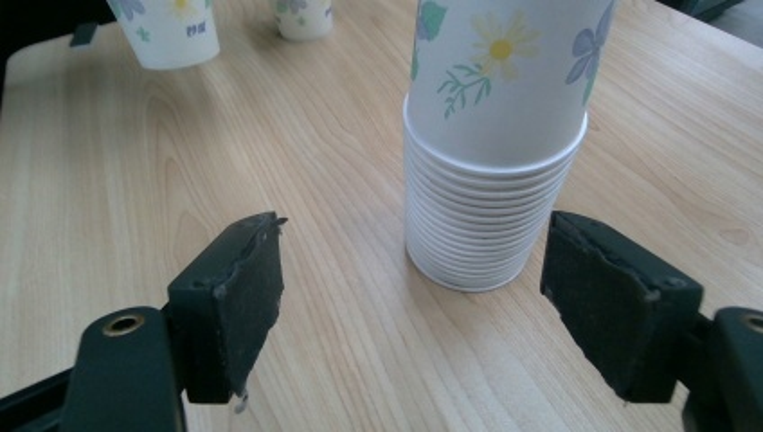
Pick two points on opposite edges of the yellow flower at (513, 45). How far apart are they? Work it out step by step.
Actual size ~ 1.6 cm
Edge pixels: (474, 45), (535, 45)
Size in the image = 535 - 474 = 61 px
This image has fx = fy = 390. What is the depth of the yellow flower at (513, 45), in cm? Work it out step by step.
Distance = focal length * actual size / size in the image = 390 * 1.6 / 61 = 10.2 cm
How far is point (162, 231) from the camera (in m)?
0.252
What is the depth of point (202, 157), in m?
0.291
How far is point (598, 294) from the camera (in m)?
0.079
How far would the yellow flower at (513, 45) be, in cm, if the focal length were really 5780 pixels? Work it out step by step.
Distance = focal length * actual size / size in the image = 5780 * 1.6 / 61 = 151.6 cm
